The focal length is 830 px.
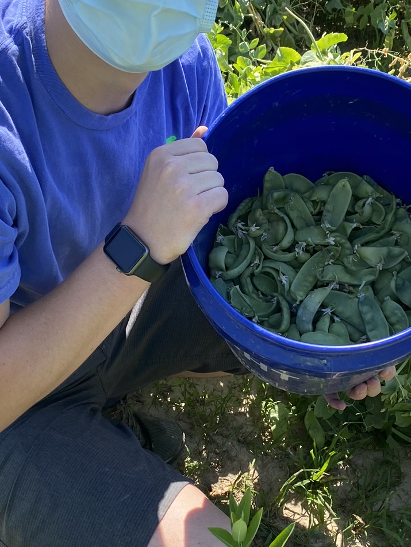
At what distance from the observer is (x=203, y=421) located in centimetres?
254

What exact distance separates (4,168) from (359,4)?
7.86 feet

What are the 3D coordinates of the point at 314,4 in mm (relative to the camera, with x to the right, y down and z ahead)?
(464, -1145, 3563)

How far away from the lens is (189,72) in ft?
6.93

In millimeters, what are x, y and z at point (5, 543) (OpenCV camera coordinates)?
(-440, 595, 1838)

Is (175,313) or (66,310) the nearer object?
(66,310)

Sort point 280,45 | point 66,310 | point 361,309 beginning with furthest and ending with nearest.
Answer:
1. point 280,45
2. point 361,309
3. point 66,310

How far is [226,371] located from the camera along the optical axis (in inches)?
95.8

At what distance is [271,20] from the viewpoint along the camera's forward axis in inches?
133

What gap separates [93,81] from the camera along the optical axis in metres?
1.77

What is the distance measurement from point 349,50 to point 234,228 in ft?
5.30

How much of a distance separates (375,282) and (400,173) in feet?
1.12

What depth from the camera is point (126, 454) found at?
191 cm

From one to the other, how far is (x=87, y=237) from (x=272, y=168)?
0.57 meters

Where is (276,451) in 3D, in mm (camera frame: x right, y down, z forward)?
(209, 526, 2443)

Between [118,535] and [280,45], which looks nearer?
[118,535]

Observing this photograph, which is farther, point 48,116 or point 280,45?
point 280,45

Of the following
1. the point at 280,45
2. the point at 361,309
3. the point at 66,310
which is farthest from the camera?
the point at 280,45

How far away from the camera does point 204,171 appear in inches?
64.3

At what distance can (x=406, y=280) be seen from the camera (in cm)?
201

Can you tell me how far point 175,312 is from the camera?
87.5 inches

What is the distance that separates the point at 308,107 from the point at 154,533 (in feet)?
3.63

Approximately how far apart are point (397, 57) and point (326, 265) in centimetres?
110
